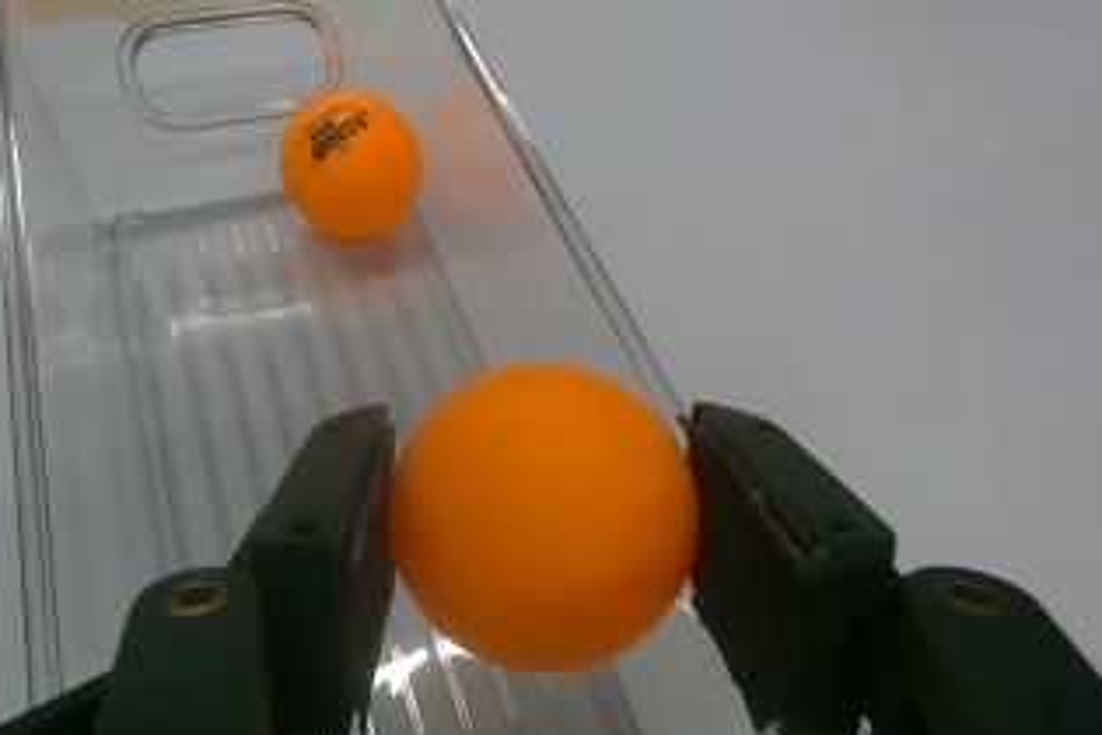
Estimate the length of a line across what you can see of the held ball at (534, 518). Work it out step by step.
Actual size ~ 3.5 cm
Endpoints: (393, 518), (697, 518)
Size in pixels = 697 - 393 = 304 px
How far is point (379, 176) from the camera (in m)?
0.203
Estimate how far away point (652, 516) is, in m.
0.079
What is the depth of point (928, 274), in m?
0.249
